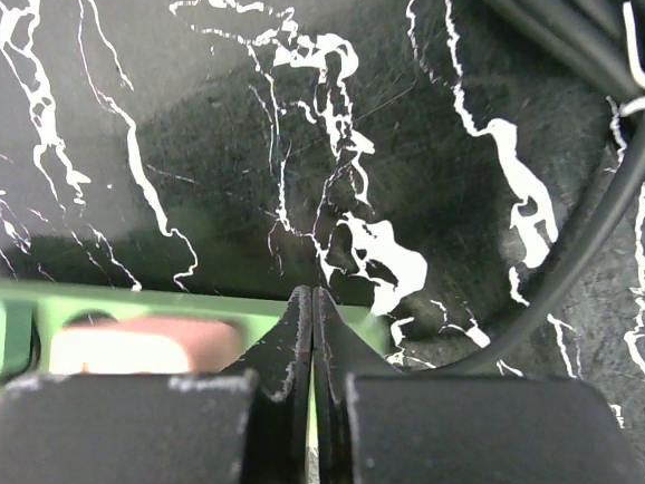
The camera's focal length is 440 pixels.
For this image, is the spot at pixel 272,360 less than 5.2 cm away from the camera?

No

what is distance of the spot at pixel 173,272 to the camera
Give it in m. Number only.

0.199

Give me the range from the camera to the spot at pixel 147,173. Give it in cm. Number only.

18.9

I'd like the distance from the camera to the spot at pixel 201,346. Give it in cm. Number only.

12.3

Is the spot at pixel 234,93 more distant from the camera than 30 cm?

No

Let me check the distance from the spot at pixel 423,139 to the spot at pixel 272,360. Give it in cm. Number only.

9.9

